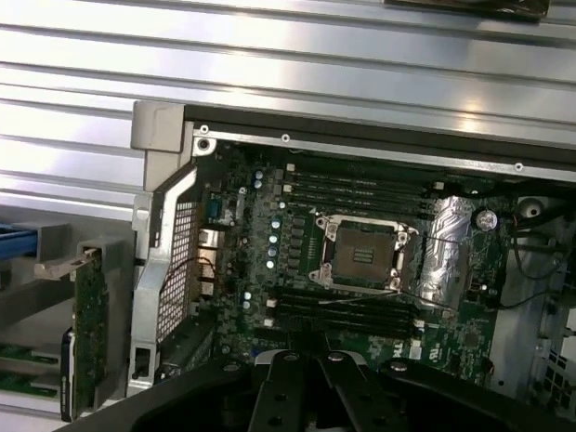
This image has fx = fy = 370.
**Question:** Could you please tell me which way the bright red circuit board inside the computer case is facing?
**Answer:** The large circuit board inside the case is actually green rather than bright red, and it faces up toward the camera.

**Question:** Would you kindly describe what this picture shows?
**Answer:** A black gripper reaches over an open computer case with its motherboard exposed, resting on a ridged metallic surface beside a grey tray holding circuit boards.

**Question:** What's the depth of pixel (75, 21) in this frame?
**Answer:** 0.394 m.

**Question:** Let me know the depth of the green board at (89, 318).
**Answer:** 0.350 m.

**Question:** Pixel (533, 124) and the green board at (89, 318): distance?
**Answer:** 0.482 m.

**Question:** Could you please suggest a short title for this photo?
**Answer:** Gripper above an open computer

